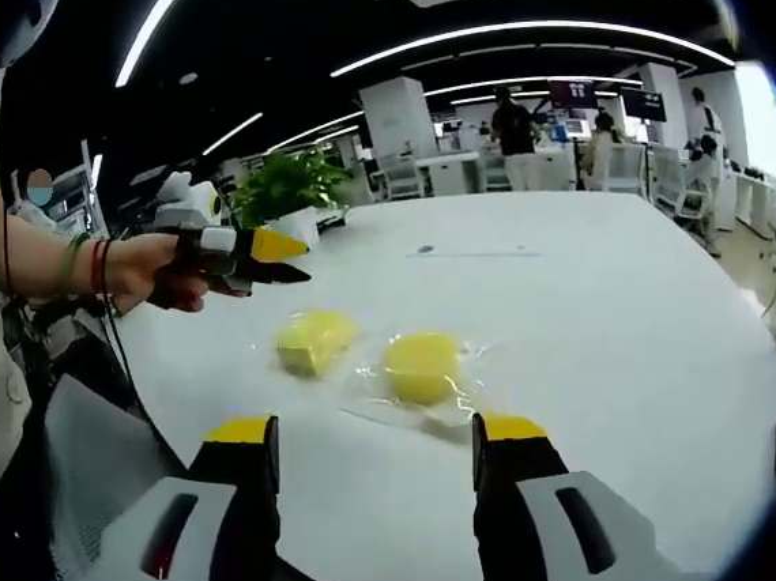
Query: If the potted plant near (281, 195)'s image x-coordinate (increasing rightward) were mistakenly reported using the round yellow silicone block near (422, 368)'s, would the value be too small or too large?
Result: Too large
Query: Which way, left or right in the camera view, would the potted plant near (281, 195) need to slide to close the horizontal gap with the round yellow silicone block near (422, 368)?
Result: Right
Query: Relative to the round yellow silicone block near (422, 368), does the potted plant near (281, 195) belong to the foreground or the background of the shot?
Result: The background
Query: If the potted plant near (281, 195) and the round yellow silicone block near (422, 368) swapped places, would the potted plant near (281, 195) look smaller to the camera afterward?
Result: No
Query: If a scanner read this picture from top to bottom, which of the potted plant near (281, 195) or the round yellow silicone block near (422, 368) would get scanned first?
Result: The potted plant
